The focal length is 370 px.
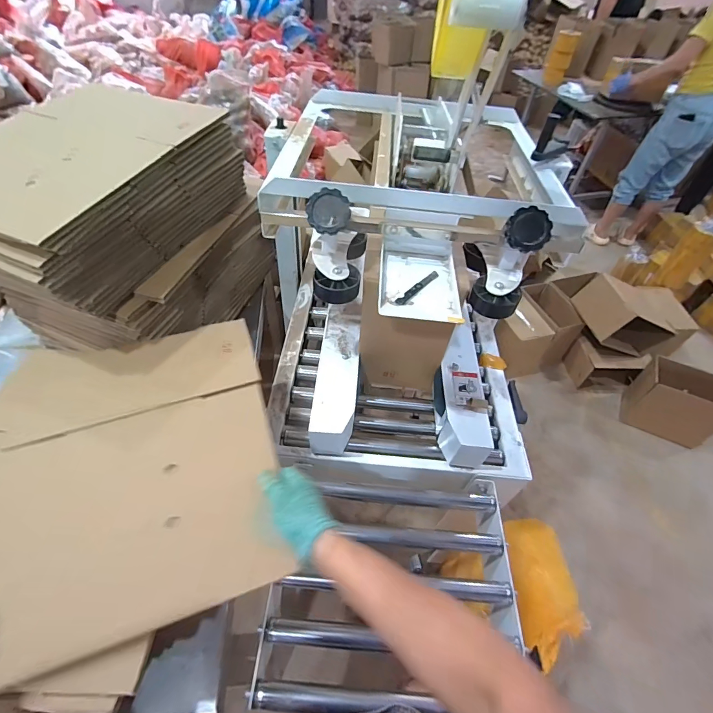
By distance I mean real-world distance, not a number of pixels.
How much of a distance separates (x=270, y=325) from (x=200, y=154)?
0.865m

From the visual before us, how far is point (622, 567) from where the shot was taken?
1.439 metres

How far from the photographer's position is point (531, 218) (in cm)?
56.0

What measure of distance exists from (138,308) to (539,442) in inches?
70.28

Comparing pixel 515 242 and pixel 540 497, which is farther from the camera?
pixel 540 497

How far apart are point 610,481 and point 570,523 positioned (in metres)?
0.297

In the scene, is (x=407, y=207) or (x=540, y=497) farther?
(x=540, y=497)

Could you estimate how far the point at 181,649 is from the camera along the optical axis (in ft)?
1.621

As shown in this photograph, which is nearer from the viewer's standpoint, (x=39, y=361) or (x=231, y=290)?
(x=39, y=361)

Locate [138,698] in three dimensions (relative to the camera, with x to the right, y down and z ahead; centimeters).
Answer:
(-26.7, 41.8, 45.5)

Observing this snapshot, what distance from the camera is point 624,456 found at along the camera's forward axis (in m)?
1.805

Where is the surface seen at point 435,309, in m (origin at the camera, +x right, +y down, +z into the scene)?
(0.120, -0.071, 0.561)

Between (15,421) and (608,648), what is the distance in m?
1.941

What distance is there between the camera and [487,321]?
3.344 feet

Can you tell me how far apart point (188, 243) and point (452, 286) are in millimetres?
560

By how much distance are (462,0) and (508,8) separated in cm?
4.5

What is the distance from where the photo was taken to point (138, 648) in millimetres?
389

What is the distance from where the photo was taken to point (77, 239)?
0.568m

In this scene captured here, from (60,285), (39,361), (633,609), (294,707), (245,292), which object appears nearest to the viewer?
(294,707)

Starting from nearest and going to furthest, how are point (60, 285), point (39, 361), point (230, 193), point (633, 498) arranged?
point (60, 285), point (39, 361), point (230, 193), point (633, 498)

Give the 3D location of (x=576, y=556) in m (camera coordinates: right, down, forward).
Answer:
(0.917, 0.833, 1.548)

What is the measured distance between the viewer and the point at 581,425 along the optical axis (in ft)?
6.281

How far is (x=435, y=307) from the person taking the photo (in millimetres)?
565
